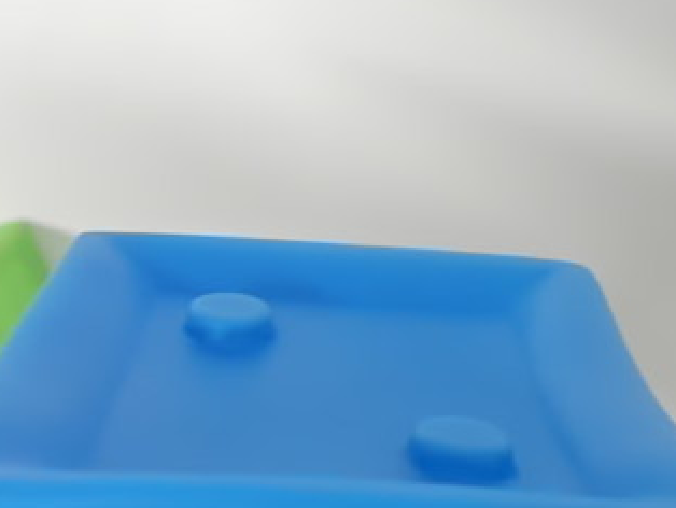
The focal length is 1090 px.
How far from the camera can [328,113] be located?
257mm

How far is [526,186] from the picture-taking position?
0.26 meters

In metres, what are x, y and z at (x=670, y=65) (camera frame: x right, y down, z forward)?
(0.077, -0.044, 0.253)

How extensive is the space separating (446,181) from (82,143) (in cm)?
8.7

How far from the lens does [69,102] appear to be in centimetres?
25.6

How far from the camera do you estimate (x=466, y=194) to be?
262 millimetres

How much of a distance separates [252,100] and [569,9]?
2.99 inches

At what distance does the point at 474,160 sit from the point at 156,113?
7.6cm

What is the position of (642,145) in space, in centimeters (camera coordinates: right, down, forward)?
(7.2, -2.6, 25.9)

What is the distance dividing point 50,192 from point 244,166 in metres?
0.05

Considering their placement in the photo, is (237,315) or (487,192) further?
(487,192)

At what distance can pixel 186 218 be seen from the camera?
0.26m

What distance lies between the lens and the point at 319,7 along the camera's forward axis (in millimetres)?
250

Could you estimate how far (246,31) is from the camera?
0.825 feet

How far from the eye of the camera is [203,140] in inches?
10.19

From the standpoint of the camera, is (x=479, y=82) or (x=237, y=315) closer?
(x=237, y=315)

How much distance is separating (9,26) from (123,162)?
4.0 centimetres

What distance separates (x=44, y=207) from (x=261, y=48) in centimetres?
6.6

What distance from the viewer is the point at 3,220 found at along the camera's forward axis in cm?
26.5

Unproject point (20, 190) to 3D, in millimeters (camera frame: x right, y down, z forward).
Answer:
(-76, -15, 263)

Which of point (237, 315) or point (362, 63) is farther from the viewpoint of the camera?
point (362, 63)
